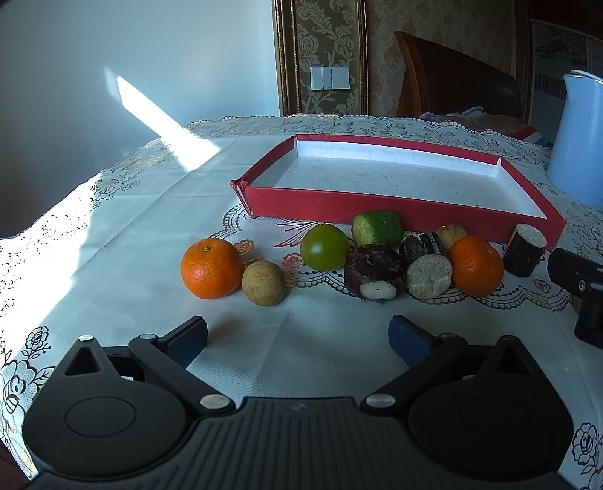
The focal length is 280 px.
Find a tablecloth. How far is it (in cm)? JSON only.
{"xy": [112, 234], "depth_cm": 25.8}
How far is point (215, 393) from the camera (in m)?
0.064
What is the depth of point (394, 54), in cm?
102.7
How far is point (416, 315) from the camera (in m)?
0.163
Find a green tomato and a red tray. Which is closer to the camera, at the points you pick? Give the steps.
Green tomato: at (325, 247), depth ≈ 18.6 cm
Red tray: at (377, 204), depth ≈ 21.6 cm
Depths: 18.6 < 21.6
Answer: green tomato
